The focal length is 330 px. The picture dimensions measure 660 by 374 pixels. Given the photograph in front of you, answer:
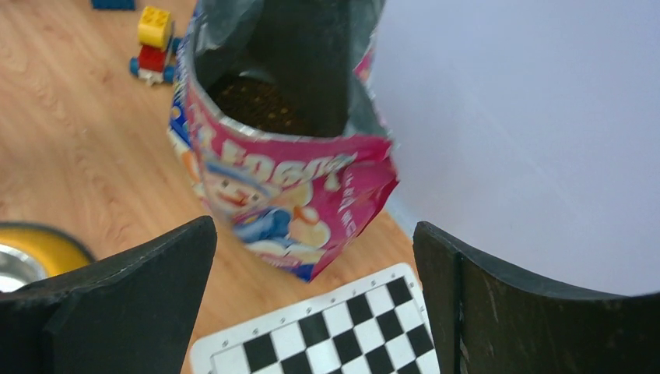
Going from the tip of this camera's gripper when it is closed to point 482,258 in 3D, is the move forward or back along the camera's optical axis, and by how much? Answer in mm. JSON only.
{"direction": "back", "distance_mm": 54}

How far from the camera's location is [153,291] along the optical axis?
0.097 meters

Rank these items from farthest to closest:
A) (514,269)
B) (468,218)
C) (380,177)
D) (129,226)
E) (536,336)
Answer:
(468,218), (129,226), (380,177), (514,269), (536,336)

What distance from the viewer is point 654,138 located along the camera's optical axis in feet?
0.974

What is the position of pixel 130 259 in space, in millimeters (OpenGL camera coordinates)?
(-56, -21, -95)

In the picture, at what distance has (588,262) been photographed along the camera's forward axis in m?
0.388

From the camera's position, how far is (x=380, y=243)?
1.771 ft

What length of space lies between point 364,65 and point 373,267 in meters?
0.342

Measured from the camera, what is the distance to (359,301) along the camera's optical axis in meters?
0.483

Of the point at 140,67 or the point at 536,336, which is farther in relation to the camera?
the point at 140,67

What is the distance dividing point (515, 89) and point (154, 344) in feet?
1.295

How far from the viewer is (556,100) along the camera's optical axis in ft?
1.103

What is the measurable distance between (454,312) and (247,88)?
447 mm

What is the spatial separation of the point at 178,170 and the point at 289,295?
0.235m

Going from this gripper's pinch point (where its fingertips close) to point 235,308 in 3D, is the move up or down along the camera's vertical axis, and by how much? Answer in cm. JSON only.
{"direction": "down", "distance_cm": 13.8}

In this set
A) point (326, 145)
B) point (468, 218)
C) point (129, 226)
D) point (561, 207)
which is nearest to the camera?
point (326, 145)

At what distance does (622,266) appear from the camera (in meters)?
0.365

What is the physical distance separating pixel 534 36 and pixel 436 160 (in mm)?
192

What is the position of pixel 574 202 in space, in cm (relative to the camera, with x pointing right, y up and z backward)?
(27.7, -2.0, -36.9)

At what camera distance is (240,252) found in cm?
45.6

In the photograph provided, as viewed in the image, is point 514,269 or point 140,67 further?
point 140,67

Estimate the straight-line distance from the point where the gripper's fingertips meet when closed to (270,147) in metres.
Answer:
0.076

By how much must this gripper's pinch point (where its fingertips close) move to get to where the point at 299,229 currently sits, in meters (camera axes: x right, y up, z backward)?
(-0.021, -0.026, -0.183)

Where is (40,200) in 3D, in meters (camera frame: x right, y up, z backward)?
(-0.345, -0.019, -0.398)

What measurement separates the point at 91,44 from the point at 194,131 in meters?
0.404

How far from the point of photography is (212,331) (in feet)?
1.321
